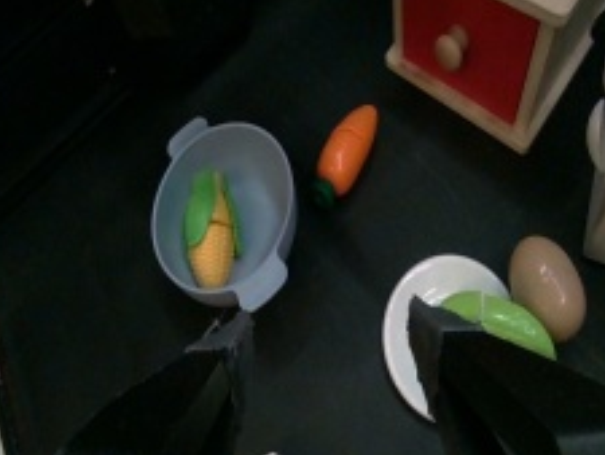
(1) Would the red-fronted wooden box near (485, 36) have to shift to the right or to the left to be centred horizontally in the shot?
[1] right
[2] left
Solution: 2
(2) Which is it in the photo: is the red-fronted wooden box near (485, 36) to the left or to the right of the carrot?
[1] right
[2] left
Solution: 1
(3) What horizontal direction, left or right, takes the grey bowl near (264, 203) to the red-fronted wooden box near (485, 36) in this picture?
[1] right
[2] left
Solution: 1
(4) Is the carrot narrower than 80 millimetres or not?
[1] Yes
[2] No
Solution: 1
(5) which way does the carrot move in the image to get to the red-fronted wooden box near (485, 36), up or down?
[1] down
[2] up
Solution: 2
